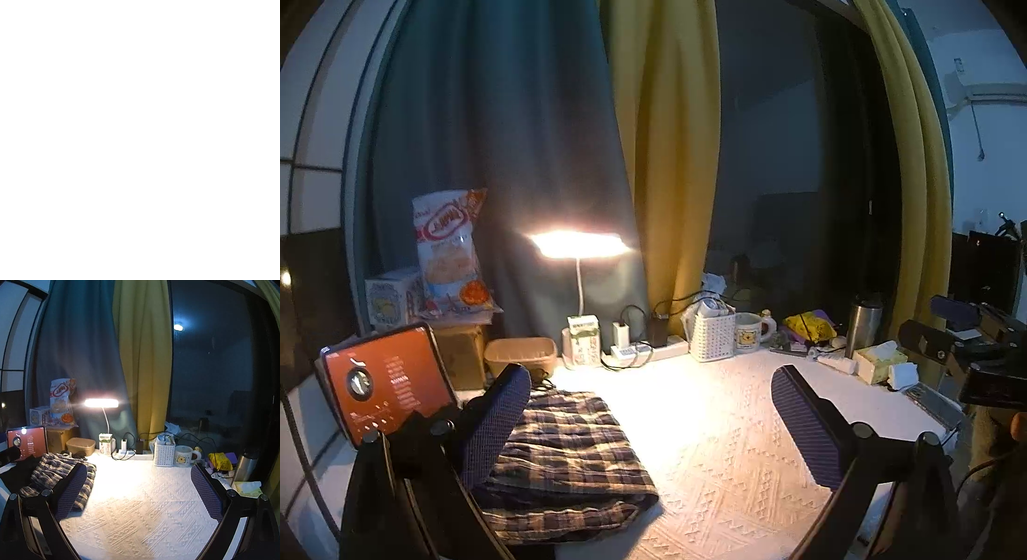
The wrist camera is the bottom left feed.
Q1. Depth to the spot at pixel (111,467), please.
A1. Roughly 577 millimetres from the viewpoint.

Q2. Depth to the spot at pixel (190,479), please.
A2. Roughly 489 millimetres from the viewpoint.

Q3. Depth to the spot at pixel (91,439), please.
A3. Roughly 738 millimetres from the viewpoint.

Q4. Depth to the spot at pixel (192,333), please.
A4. Roughly 659 millimetres from the viewpoint.

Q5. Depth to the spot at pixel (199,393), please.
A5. Roughly 699 millimetres from the viewpoint.

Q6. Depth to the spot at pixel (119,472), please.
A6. Roughly 544 millimetres from the viewpoint.

